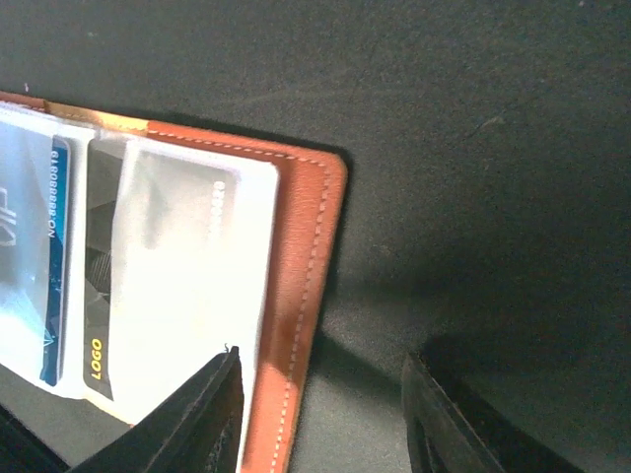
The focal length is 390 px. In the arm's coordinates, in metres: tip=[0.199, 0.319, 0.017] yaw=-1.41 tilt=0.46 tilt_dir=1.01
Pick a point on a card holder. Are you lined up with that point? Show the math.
Card holder: at (312, 184)
Spot straight below the gripper: (336, 353)
Error right in the image: about -0.005 m
Error up in the image: about 0.045 m
Image right, in the arm's axes = (cos(yaw), sin(yaw)) = (cos(-1.41), sin(-1.41)) = (0.160, -0.987)
Image up, in the arm's axes = (-sin(yaw), cos(yaw)) = (0.987, 0.160)
Move = error right * image right + error up * image up = -0.005 * (0.160, -0.987) + 0.045 * (0.987, 0.160) = (0.044, 0.012) m
Target = tip + move = (0.199, 0.319) + (0.044, 0.012) = (0.243, 0.331) m
Length of the move = sqrt(0.044^2 + 0.012^2) = 0.046 m
Lined up (within 0.02 m)? 0.046 >= 0.02, so no
